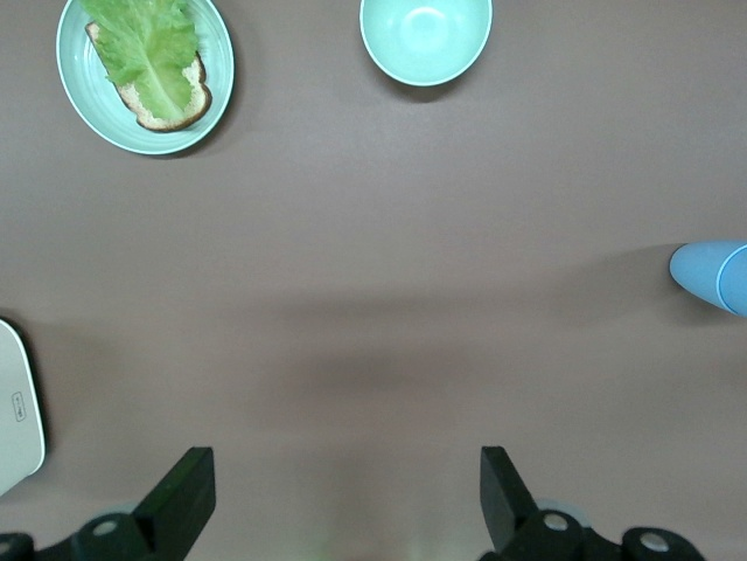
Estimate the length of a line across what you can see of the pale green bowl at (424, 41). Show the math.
Real span ≈ 12.7 cm
Opposite edges: (364, 43), (486, 43)
Span in the image = 486 - 364 = 122 px
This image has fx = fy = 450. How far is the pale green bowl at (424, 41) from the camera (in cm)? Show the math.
Distance from the camera = focal length × real span / span in the image = 450 × 12.7 / 122 = 46.8 cm
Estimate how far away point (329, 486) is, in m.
0.629
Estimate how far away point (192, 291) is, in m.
0.579
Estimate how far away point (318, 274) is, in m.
0.570
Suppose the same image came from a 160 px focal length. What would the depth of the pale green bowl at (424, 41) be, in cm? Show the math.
Distance from the camera = focal length × real span / span in the image = 160 × 12.7 / 122 = 16.7 cm
